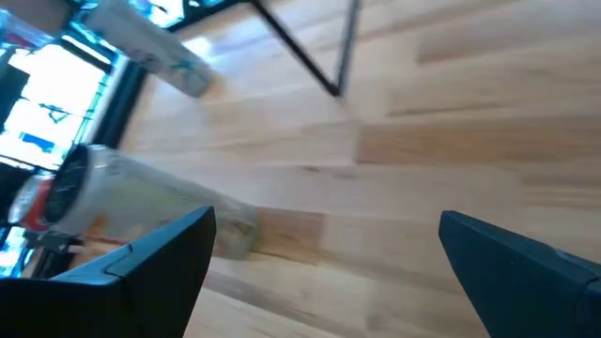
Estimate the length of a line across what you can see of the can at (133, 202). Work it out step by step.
Real span ≈ 15.9 cm
Edges: (53, 182), (256, 234)
Apparent span = √((256 − 53)² + (234 − 182)²) = 210 px
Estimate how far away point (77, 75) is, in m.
2.419
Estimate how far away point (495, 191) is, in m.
0.198
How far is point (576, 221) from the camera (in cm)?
17.1
